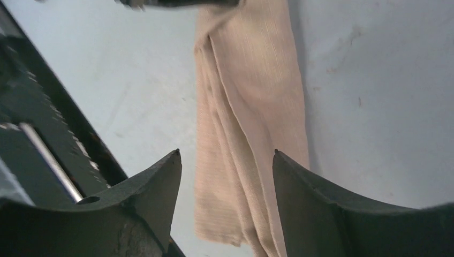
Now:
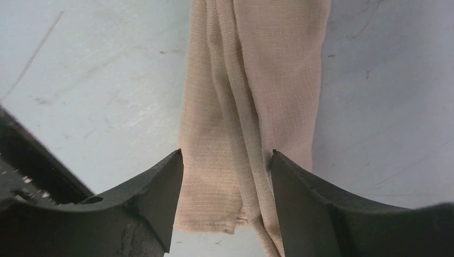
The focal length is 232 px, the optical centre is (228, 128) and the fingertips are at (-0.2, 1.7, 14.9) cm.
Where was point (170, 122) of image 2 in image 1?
[192, 148]
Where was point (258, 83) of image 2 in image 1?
[241, 114]
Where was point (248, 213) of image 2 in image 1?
[242, 225]
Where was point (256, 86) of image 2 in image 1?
[239, 116]
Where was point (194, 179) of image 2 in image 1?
[208, 194]
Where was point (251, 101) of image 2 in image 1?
[236, 126]
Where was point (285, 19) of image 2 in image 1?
[259, 66]
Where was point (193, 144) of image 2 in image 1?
[203, 163]
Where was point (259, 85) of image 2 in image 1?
[242, 116]
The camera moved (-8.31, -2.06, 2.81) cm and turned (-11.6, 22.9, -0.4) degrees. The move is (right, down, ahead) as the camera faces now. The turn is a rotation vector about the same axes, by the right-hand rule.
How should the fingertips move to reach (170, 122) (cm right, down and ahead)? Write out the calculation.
In image 1: (192, 148)
Lens distortion: small
With the camera's turn undone = (192, 148) rotated by (11.6, -22.9, 0.4) degrees = (84, 99)
Parallax in x = 84 − 170 = -86 px
Pixels from centre = 84 − 228 = -144 px
Depth = (focal length × move right − pixels from centre × move ahead) ÷ parallax = (232 × (-8.31) − (-144) × 2.81) ÷ (-86) = (-1927.92 − (-404.64)) ÷ (-86) = -1523.28 ÷ (-86) = 17.7 cm
Right of the camera = (x − centre x) × depth ÷ focal length = (170 − 228) × 17.7 ÷ 232 = -4.4 cm
Down from the camera = (y − centre y) × depth ÷ focal length = (122 − 128) × 17.7 ÷ 232 = -0.5 cm
Offset = (right, down, depth) − fingertips = (-4.4, -0.5, 17.7) − (-0.2, 1.7, 14.9) = (-4.2, -2.2, 2.8) cm
If I closed now, would that point be between the fingertips? no
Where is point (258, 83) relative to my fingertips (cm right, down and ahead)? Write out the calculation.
In image 1: (241, 114)
Lens distortion: small
With the camera's turn undone = (241, 114) rotated by (11.6, -22.9, 0.4) degrees = (144, 62)
Parallax in x = 144 − 258 = -114 px
Pixels from centre = 144 − 228 = -84 px
Depth = (focal length × move right − pixels from centre × move ahead) ÷ parallax = (232 × (-8.31) − (-84) × 2.81) ÷ (-114) = (-1927.92 − (-236.04)) ÷ (-114) = -1691.88 ÷ (-114) = 14.8 cm
Right of the camera = (x − centre x) × depth ÷ focal length = (258 − 228) × 14.8 ÷ 232 = 1.9 cm
Down from the camera = (y − centre y) × depth ÷ focal length = (83 − 128) × 14.8 ÷ 232 = -2.9 cm
Offset = (right, down, depth) − fingertips = (1.9, -2.9, 14.8) − (-0.2, 1.7, 14.9) = (2.1, -4.6, -0.1) cm
If I closed now, would that point be between the fingertips? no
